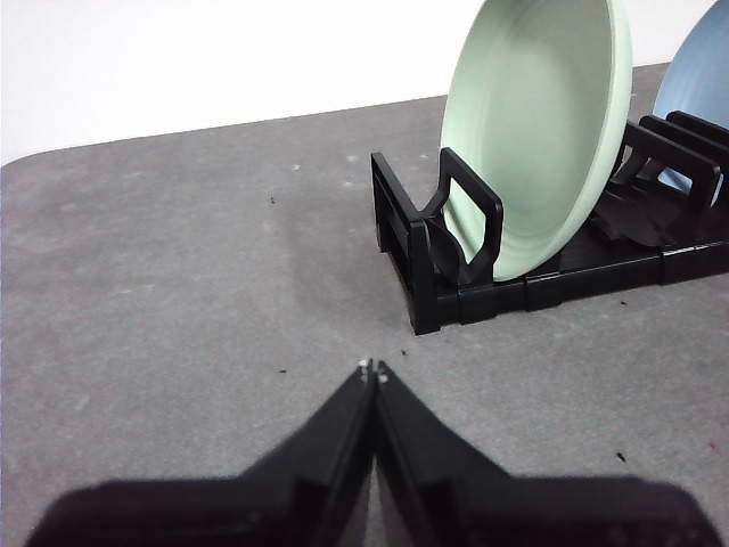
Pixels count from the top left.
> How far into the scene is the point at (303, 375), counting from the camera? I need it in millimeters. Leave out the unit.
299
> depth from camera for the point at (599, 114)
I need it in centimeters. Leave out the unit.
25.6
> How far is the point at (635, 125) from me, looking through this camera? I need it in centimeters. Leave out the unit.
37.7
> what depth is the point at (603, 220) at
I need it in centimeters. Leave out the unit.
38.5
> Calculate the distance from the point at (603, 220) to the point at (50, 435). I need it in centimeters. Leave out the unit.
38.1
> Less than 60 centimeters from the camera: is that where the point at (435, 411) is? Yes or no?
Yes
